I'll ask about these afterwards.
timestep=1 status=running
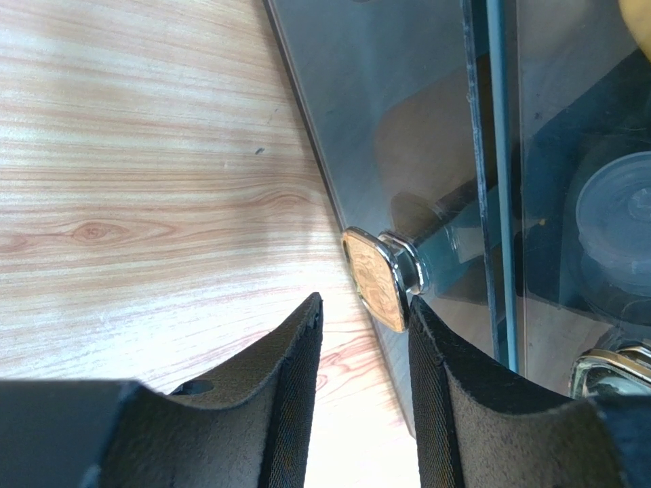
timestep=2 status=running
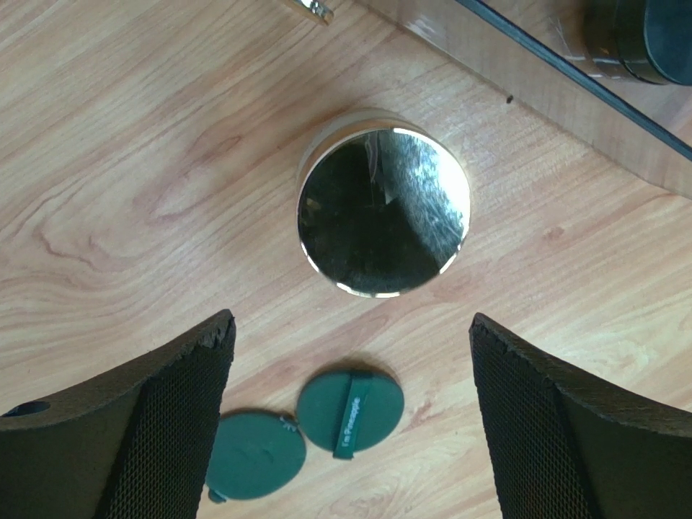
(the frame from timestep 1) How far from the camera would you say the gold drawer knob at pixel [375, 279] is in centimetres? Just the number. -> 14.2
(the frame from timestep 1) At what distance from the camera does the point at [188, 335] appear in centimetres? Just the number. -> 16.2
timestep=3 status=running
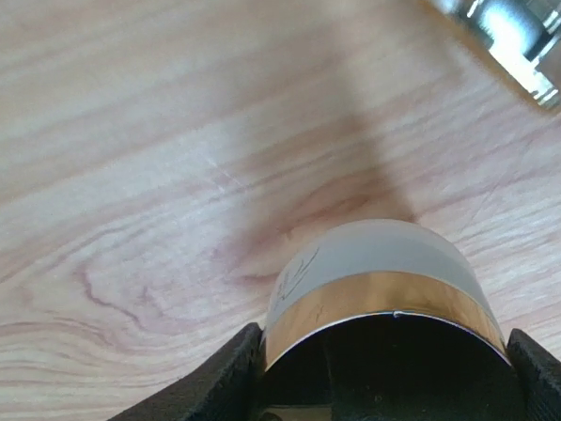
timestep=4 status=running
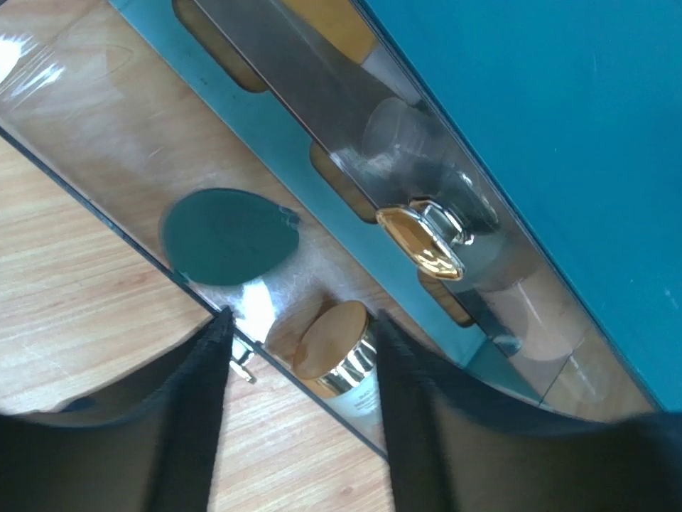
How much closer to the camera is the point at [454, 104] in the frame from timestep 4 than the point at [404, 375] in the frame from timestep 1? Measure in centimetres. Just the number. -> 11.2
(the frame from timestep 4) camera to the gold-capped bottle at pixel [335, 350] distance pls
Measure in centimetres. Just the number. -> 24.7
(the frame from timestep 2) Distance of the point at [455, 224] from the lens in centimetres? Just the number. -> 14.5
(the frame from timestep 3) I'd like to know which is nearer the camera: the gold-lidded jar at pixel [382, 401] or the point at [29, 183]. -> gold-lidded jar at pixel [382, 401]
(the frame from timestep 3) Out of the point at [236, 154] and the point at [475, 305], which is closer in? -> point at [475, 305]
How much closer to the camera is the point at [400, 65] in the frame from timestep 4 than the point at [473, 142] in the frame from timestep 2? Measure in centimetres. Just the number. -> 5.9
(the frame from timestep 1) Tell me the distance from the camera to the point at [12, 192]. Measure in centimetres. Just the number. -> 11.8
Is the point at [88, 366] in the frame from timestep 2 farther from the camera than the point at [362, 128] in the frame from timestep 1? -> Yep.
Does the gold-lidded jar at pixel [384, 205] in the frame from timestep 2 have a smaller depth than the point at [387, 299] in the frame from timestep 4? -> Yep.
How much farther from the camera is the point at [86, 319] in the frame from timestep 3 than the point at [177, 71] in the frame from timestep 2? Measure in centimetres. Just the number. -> 3.3
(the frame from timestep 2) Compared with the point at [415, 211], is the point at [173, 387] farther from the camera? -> Nope.
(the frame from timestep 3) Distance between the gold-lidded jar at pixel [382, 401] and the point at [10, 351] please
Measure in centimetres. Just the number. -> 13.7
